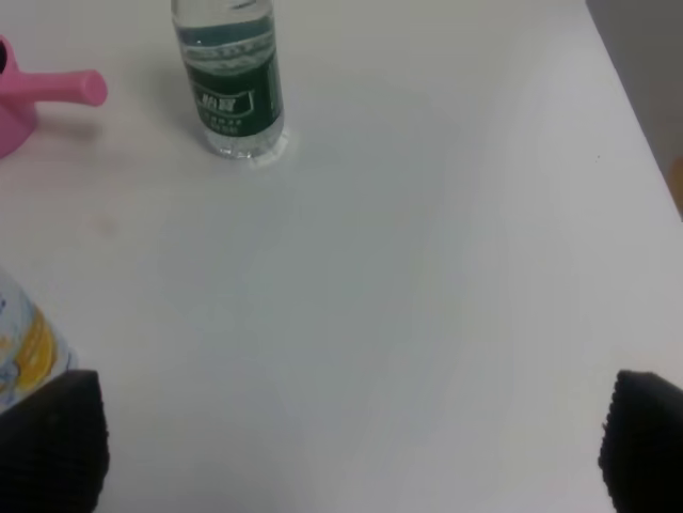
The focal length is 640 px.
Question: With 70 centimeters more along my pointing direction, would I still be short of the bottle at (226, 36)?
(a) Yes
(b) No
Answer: b

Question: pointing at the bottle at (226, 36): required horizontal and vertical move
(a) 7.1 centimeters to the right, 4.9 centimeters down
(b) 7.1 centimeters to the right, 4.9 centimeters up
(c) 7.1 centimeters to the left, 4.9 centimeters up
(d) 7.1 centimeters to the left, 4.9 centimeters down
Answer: c

